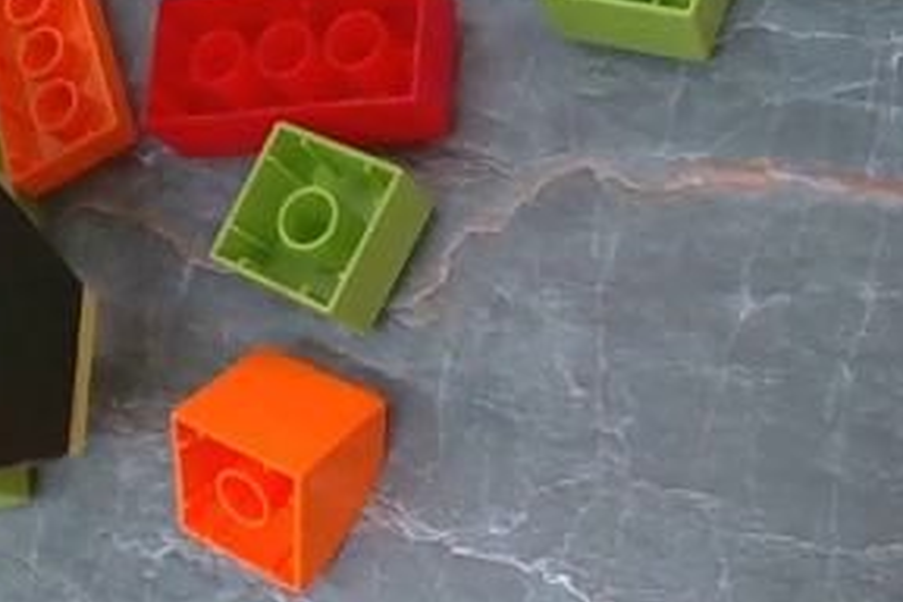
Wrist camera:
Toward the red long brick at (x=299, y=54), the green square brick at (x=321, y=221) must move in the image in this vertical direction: up.
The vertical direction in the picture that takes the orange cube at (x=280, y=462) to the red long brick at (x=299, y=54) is up.
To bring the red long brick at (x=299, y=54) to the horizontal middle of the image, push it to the right.
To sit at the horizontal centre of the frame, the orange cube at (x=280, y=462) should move right.
